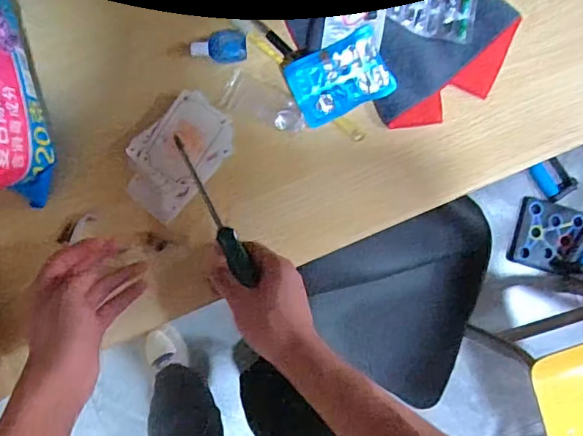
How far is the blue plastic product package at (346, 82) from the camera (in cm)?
51.9
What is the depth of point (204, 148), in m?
0.512
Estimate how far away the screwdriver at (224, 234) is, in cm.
48.9
